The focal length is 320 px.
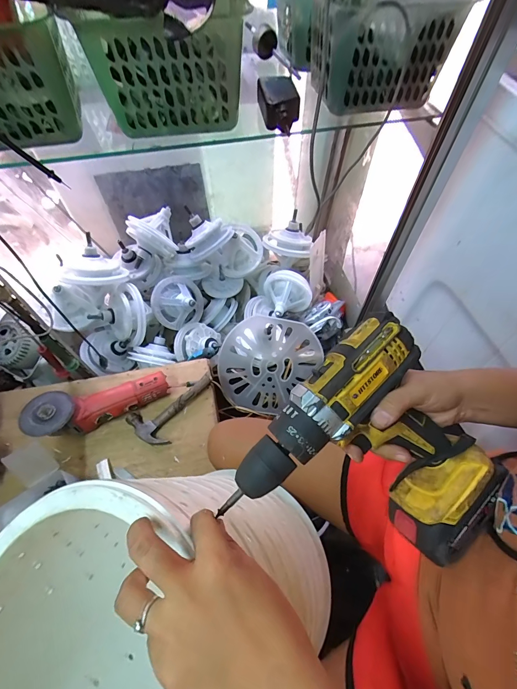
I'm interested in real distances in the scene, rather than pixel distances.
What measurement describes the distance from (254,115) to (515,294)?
51.2 cm

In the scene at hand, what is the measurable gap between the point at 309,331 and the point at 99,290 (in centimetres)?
55.6

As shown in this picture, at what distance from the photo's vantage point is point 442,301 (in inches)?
26.43

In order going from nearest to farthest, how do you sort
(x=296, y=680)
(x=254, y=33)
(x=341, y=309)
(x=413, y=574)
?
1. (x=296, y=680)
2. (x=413, y=574)
3. (x=254, y=33)
4. (x=341, y=309)

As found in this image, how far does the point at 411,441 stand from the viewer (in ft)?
0.937

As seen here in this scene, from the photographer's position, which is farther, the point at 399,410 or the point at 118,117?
the point at 118,117

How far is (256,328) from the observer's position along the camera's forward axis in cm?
85.7

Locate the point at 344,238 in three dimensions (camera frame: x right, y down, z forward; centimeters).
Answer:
(26.2, -31.1, 98.3)

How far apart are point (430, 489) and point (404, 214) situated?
59.0cm

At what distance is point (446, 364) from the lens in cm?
68.8

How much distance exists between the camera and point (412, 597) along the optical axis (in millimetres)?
338

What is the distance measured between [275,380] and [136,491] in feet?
2.024

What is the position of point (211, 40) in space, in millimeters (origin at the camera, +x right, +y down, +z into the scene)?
(-50, -332, 381)

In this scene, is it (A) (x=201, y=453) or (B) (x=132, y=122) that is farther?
(A) (x=201, y=453)

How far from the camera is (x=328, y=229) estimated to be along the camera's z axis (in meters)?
1.071

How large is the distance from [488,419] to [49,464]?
0.713 meters

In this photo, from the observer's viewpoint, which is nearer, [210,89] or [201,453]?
[210,89]

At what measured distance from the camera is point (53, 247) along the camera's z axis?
3.042 ft

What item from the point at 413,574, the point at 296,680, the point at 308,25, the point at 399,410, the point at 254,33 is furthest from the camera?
the point at 254,33

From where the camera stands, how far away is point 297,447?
0.250m

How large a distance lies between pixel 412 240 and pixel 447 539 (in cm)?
64.7

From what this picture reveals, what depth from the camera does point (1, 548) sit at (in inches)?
11.76

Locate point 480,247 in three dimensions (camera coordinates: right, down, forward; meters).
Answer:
(0.390, -0.166, 0.563)
